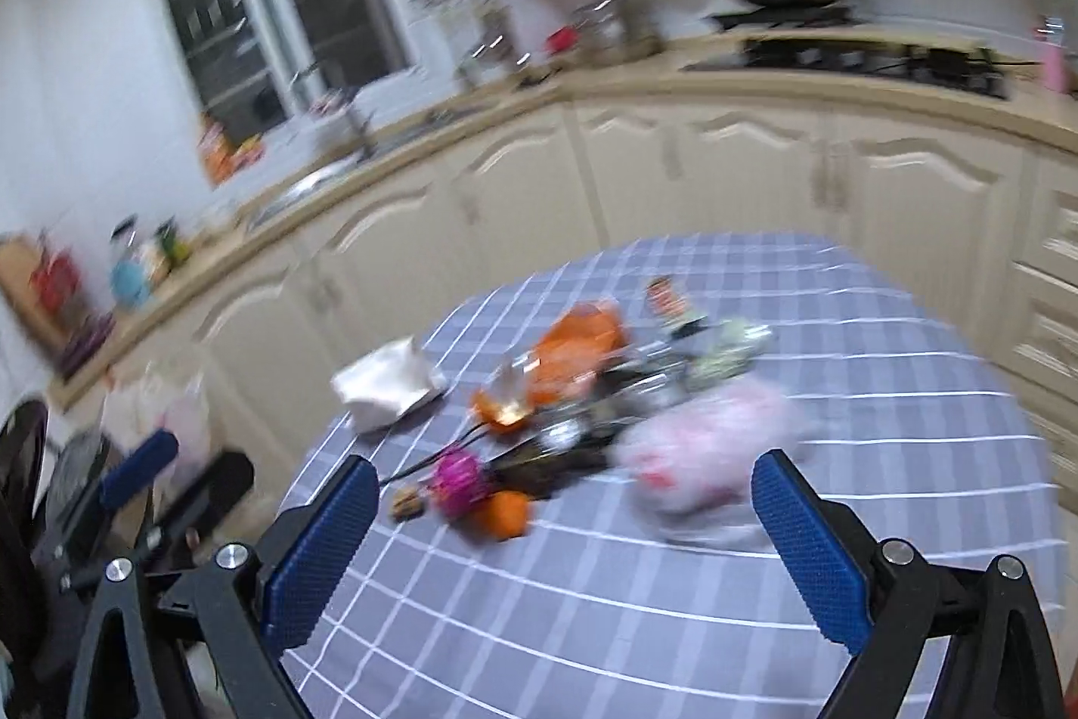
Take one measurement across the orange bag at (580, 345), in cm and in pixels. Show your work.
Actual size ≈ 9.3 cm
Opposite edges: (531, 404), (615, 304)
Size in pixels = √((615 − 531)² + (404 − 304)²) = 131 px
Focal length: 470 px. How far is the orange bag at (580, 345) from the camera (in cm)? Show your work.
Depth = focal length × actual size ÷ size in pixels = 470 × 9.3 ÷ 131 = 33.4 cm
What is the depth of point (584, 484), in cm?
28.0
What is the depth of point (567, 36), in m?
1.600
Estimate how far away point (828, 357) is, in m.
0.297
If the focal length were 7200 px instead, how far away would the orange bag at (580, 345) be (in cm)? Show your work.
Depth = focal length × actual size ÷ size in pixels = 7200 × 9.3 ÷ 131 = 511.1 cm
